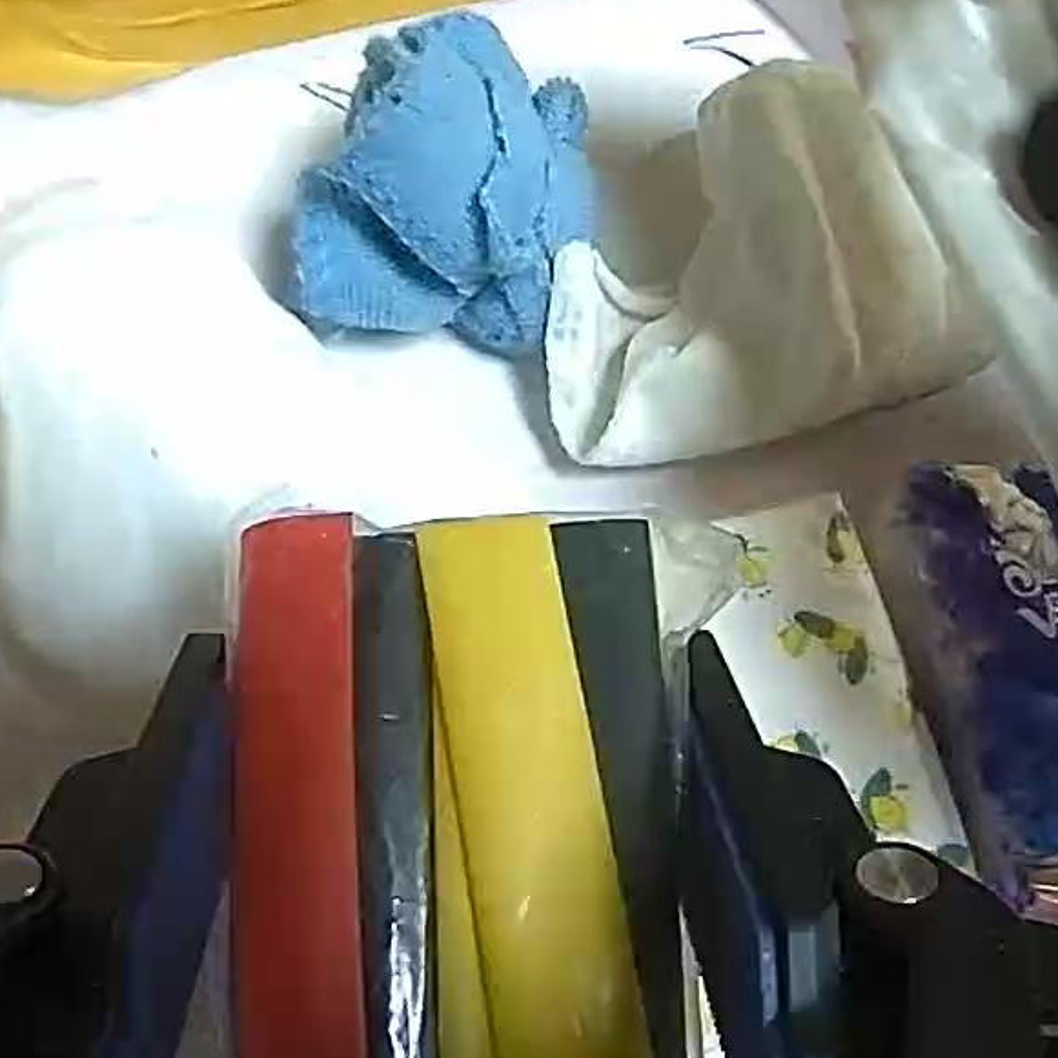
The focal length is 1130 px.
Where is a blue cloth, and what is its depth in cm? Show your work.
Position in the image: (448, 217)
Endpoints: (386, 338), (512, 49)
Size in the image = sqrt((512 - 386)^2 + (338 - 49)^2) = 315 px
Actual size ≈ 5.2 cm
Distance from the camera = focal length * actual size / size in the image = 1130 * 5.2 / 315 = 18.7 cm
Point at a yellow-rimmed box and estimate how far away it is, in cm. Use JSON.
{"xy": [175, 8], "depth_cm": 20.2}
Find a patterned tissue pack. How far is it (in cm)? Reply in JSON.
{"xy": [822, 636], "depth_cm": 15.2}
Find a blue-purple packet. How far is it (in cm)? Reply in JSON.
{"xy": [1031, 709], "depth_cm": 14.4}
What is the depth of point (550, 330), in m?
0.185
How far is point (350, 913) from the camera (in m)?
0.091
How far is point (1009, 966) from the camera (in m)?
0.062
